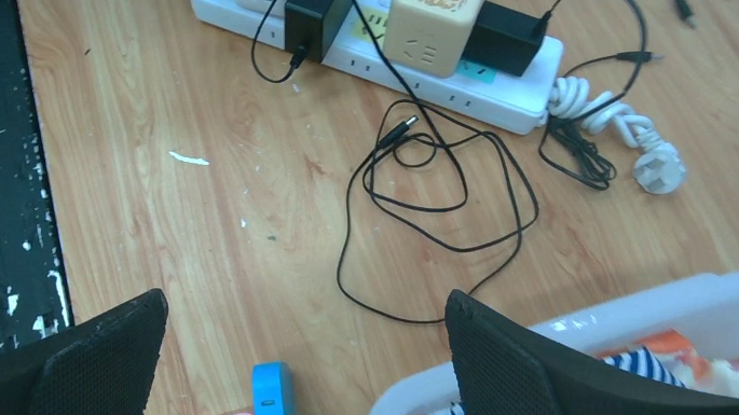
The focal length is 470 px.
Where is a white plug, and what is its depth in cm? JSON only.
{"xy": [658, 173], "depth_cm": 34.6}
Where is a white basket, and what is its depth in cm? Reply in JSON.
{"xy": [722, 308], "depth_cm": 24.2}
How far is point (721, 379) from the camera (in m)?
0.27
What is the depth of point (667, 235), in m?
0.35
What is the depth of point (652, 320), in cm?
23.3
